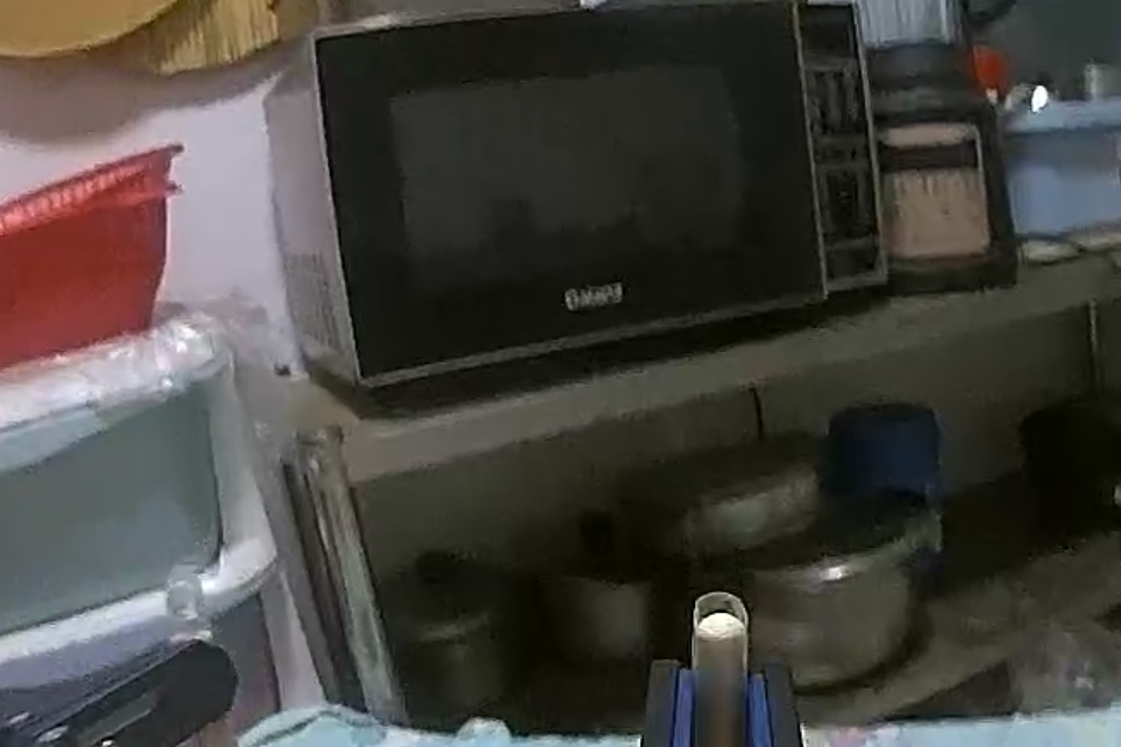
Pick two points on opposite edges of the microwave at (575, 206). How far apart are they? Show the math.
True size ≈ 25.5 cm
Edge pixels: (555, 10), (591, 348)
Size in pixels = √((591 − 555)² + (348 − 10)²) = 340 px
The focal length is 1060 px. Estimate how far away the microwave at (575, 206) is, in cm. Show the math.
Depth = focal length × true size ÷ size in pixels = 1060 × 25.5 ÷ 340 = 79.5 cm
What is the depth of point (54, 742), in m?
0.175
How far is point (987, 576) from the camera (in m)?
1.172
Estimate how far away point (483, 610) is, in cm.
101.9
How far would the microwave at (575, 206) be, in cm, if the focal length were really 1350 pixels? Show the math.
Depth = focal length × true size ÷ size in pixels = 1350 × 25.5 ÷ 340 = 101.2 cm
